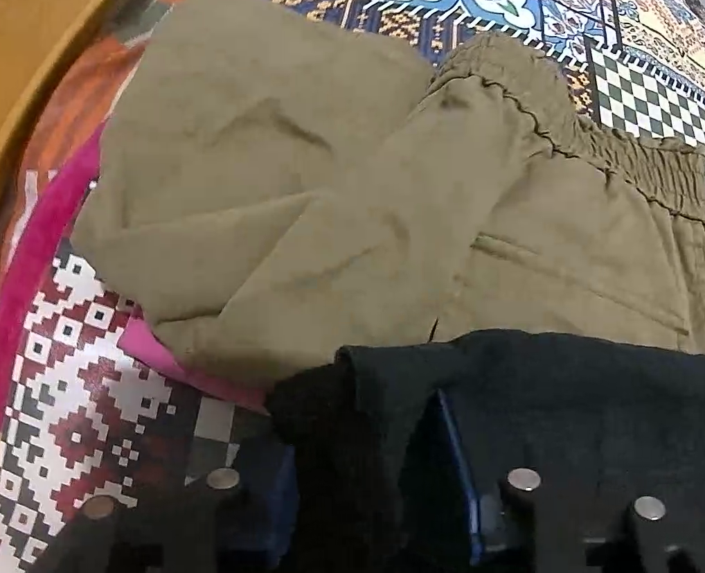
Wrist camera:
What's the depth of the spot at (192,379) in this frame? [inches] 5.0 inches
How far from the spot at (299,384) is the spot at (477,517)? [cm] 5.6 centimetres
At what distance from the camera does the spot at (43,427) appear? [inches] 4.5 inches
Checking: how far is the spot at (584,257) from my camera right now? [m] 0.136 metres
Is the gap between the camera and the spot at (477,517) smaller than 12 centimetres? Yep
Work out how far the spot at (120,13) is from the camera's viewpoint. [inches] 12.5 inches
